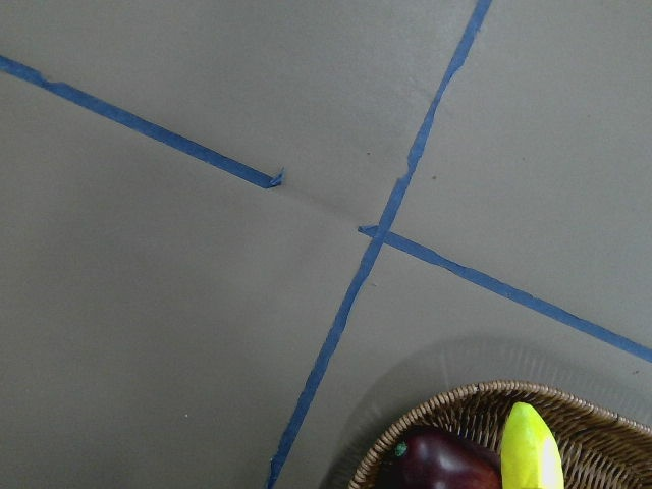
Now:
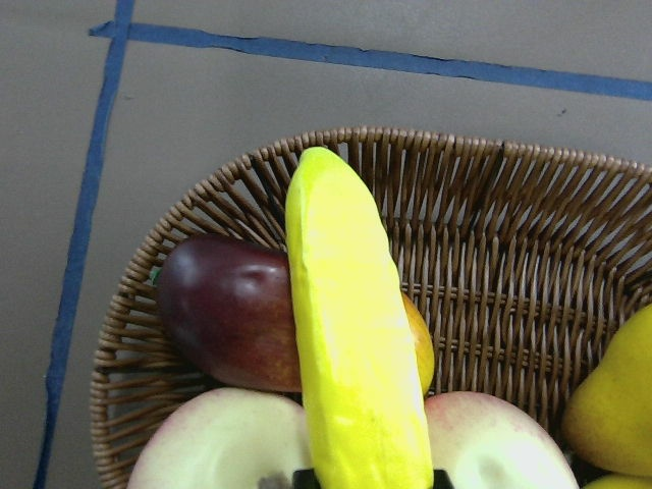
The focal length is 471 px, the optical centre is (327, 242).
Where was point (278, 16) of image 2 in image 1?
[488, 257]
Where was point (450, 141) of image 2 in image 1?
[591, 407]
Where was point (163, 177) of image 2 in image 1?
[383, 347]
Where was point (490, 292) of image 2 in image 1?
[566, 476]
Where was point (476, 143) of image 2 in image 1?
[604, 412]
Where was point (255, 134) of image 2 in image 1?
[450, 334]
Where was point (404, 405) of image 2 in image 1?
out of view
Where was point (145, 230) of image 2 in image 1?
[362, 379]
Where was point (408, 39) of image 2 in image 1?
[564, 298]
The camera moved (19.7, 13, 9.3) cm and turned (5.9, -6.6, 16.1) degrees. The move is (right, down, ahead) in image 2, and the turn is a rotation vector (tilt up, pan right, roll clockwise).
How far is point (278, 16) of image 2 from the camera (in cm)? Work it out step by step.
In image 1: (488, 257)
Lens distortion: small
Corrected for the turn = (488, 257) rotated by (-5.9, 6.6, -16.1) degrees = (556, 252)
Disparity in x = 556 - 278 = 278 px
Pixels from centre = 556 - 327 = 229 px
Depth = (focal length · move right - pixels from centre · move ahead) / disparity = (471 · 19.7 - 229 · 9.3) / 278 = (9278.7 - 2129.7) / 278 = 7149 / 278 = 25.7 cm
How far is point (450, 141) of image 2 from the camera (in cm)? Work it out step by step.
In image 1: (591, 407)
Lens distortion: small
Corrected for the turn = (591, 407) rotated by (-5.9, 6.6, -16.1) degrees = (727, 380)
Disparity in x = 727 - 450 = 277 px
Pixels from centre = 727 - 327 = 400 px
Depth = (focal length · move right - pixels from centre · move ahead) / disparity = (471 · 19.7 - 400 · 9.3) / 277 = (9278.7 - 3720) / 277 = 5558.7 / 277 = 20.1 cm
